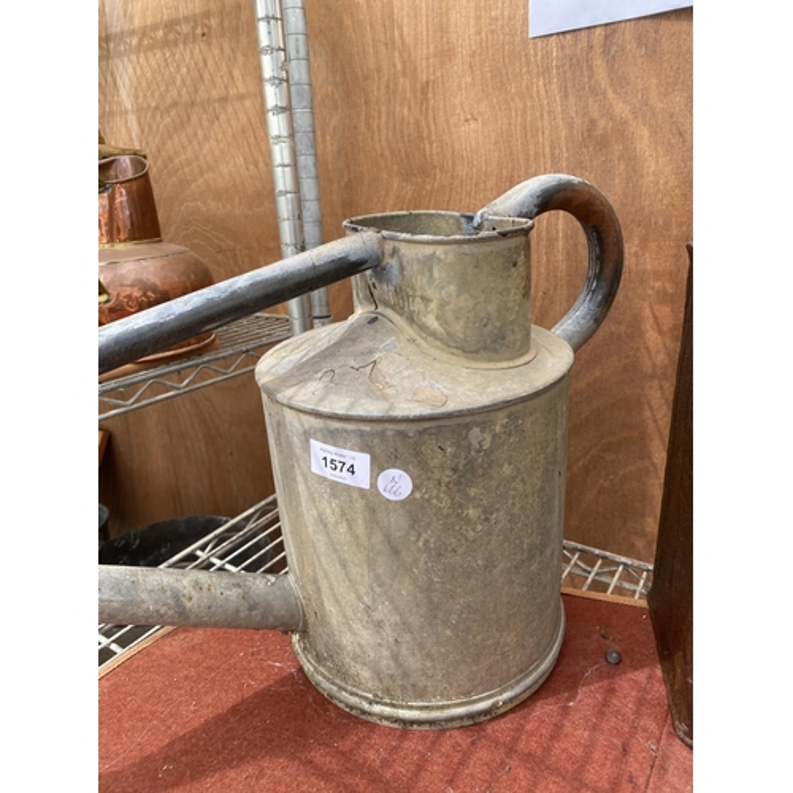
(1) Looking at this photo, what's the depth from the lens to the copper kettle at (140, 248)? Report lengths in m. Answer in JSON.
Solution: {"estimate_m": 0.82}
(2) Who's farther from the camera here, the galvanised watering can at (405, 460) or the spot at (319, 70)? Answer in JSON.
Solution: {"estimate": "spot at (319, 70)"}
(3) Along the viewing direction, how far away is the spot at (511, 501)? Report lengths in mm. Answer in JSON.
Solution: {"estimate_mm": 627}
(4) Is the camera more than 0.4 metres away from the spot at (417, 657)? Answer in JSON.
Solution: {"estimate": true}
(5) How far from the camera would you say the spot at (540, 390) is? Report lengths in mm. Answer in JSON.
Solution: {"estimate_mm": 608}
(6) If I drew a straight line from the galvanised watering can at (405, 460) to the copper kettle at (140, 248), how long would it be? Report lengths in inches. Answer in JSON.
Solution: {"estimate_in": 14}
